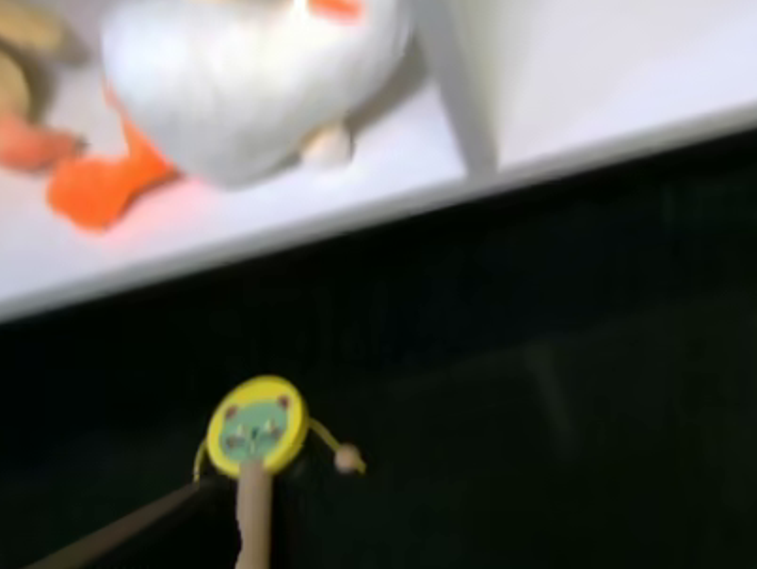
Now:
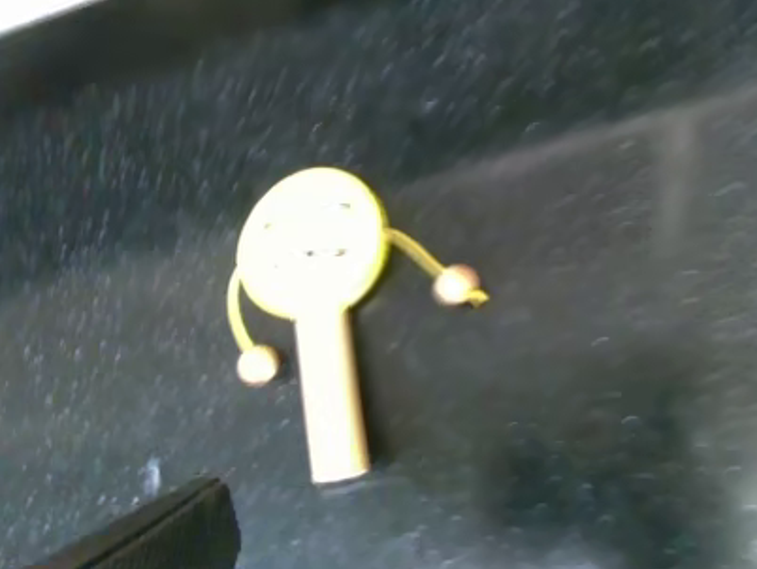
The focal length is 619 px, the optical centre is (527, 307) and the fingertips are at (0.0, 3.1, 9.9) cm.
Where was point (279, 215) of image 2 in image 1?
[238, 406]
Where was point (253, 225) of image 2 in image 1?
[220, 411]
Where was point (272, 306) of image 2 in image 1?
[223, 467]
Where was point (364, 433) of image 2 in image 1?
[268, 561]
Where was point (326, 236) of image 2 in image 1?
[267, 422]
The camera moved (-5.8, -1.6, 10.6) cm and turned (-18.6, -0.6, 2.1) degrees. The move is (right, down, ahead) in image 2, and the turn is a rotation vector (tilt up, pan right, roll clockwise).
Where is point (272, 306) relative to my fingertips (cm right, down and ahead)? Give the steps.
Same point in image 1: (223, 467)
Lens distortion: small
Without the rotation = (223, 467) rotated by (18.6, 0.6, -2.1) degrees = (243, 273)
Parallax in y = 273 - 306 = -33 px
Pixels from centre = 273 - 307 = -34 px
Depth = (focal length × move down - pixels from centre × move ahead) / parallax = (619 × (-1.6) - (-34) × 10.6) / (-33) = (-990.4 - (-360.4)) / (-33) = -630 / (-33) = 19.1 cm
Right of the camera = (x - centre x) × depth / focal length = (272 - 527) × 19.1 / 619 = -7.9 cm
Down from the camera = (y - centre y) × depth / focal length = (306 - 307) × 19.1 / 619 = 0.0 cm
From the fingertips = (right, down, depth) - fingertips = (-7.9, 0.0, 19.1) - (0.0, 3.1, 9.9) = (-7.9, -3.1, 9.2) cm
Between the fingers? no
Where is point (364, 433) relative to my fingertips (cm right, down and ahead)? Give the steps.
Same point in image 1: (268, 561)
Lens distortion: small
Without the rotation = (268, 561) rotated by (18.6, 0.6, -2.1) degrees = (300, 355)
Parallax in y = 355 - 433 = -78 px
Pixels from centre = 355 - 307 = 48 px
Depth = (focal length × move down - pixels from centre × move ahead) / parallax = (619 × (-1.6) - 48 × 10.6) / (-78) = (-990.4 - 508.8) / (-78) = -1499.2 / (-78) = 19.2 cm
Right of the camera = (x - centre x) × depth / focal length = (364 - 527) × 19.2 / 619 = -5.1 cm
Down from the camera = (y - centre y) × depth / focal length = (433 - 307) × 19.2 / 619 = 3.9 cm
From the fingertips = (right, down, depth) - fingertips = (-5.1, 3.9, 19.2) - (0.0, 3.1, 9.9) = (-5.1, 0.8, 9.3) cm
Between the fingers? no
